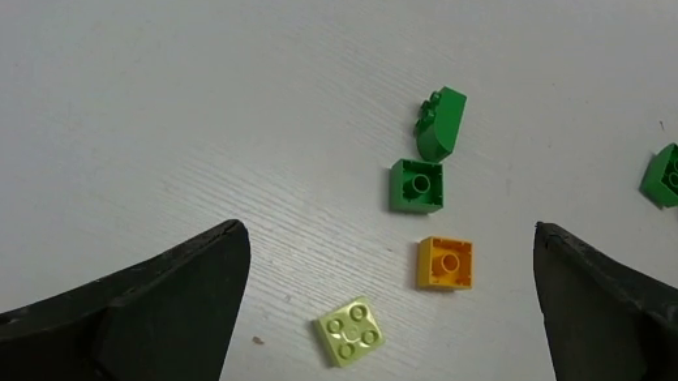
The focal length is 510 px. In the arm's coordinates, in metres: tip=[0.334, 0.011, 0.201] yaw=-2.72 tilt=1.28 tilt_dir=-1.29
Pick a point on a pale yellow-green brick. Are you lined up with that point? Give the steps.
Pale yellow-green brick: at (348, 332)
Spot straight below the gripper: (274, 304)
Gap right in the image ≈ 0.042 m
Gap up in the image ≈ -0.017 m
Image right, in the arm's axes = (cos(yaw), sin(yaw)) = (cos(-2.72), sin(-2.72)) = (-0.912, -0.409)
Image up, in the arm's axes = (-sin(yaw), cos(yaw)) = (0.409, -0.912)
Move = gap right * image right + gap up * image up = 0.042 * (-0.912, -0.409) + (-0.017) * (0.409, -0.912) = (-0.045, -0.002) m
Goal = tip + move = (0.334, 0.011) + (-0.045, -0.002) = (0.289, 0.009) m
Distance to move = sqrt((-0.045)^2 + (-0.002)^2) = 0.045 m
Lined up (within 0.02 m)? 0.045 >= 0.02, so no
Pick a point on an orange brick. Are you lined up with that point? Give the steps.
Orange brick: at (447, 262)
Spot straight below the gripper: (274, 304)
Gap right in the image ≈ 0.111 m
Gap up in the image ≈ 0.031 m
Image right, in the arm's axes = (cos(yaw), sin(yaw)) = (cos(-2.72), sin(-2.72)) = (-0.912, -0.409)
Image up, in the arm's axes = (-sin(yaw), cos(yaw)) = (0.409, -0.912)
Move = gap right * image right + gap up * image up = 0.111 * (-0.912, -0.409) + 0.031 * (0.409, -0.912) = (-0.089, -0.074) m
Goal = tip + move = (0.334, 0.011) + (-0.089, -0.074) = (0.245, -0.063) m
Distance to move = sqrt((-0.089)^2 + (-0.074)^2) = 0.116 m
Lined up (within 0.02 m)? 0.116 >= 0.02, so no
